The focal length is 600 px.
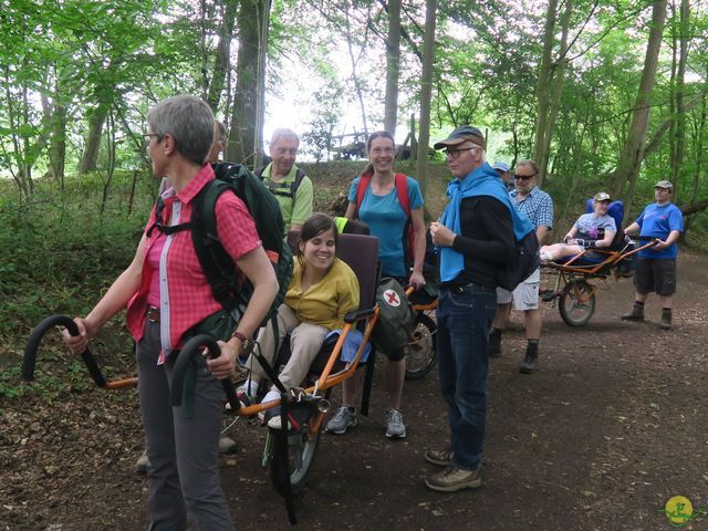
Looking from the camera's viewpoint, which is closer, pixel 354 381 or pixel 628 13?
pixel 354 381

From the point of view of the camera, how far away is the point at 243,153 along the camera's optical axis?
8227mm

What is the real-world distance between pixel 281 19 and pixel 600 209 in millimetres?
8582

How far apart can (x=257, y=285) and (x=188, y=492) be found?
795mm

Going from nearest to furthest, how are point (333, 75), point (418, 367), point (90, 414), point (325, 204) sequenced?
point (90, 414), point (418, 367), point (325, 204), point (333, 75)

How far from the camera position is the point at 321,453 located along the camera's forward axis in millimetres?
4230

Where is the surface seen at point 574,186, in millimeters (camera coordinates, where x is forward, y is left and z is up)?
(16234, -5933, 2126)

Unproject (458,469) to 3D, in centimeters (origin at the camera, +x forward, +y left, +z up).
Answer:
(376, -65, -127)

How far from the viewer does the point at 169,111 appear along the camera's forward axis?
6.90ft

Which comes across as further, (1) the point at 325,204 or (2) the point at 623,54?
(2) the point at 623,54

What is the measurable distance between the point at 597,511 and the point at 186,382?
2709 millimetres

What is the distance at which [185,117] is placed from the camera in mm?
2102

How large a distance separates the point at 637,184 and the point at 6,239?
2123 centimetres

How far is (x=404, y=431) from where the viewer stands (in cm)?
453

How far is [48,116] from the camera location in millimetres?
6480

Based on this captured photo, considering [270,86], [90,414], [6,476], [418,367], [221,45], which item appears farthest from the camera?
[270,86]

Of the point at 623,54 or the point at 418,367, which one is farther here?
the point at 623,54

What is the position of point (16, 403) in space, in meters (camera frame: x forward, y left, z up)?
(4.28, 2.40, -0.98)

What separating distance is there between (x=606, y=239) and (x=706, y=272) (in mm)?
9917

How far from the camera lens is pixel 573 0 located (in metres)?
14.1

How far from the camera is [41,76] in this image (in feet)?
19.3

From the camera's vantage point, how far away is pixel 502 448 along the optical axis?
4.42m

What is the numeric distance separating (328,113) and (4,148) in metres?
9.99
